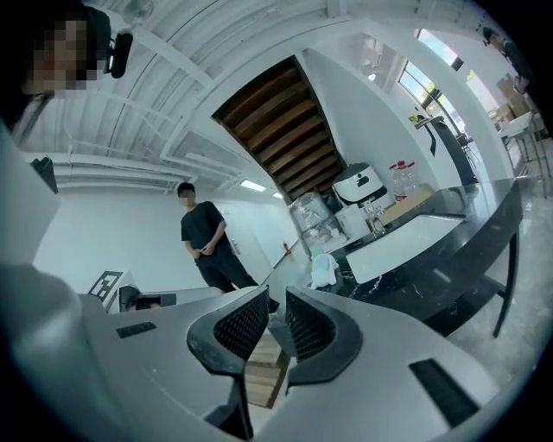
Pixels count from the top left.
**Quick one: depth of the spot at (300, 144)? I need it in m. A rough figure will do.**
1.93 m

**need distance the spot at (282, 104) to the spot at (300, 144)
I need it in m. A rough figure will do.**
0.70 m

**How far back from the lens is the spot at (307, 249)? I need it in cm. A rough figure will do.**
175 cm

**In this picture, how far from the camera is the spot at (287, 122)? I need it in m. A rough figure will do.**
1.55 m

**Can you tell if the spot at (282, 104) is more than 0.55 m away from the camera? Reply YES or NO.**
YES

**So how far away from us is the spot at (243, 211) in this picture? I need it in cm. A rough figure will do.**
336 cm

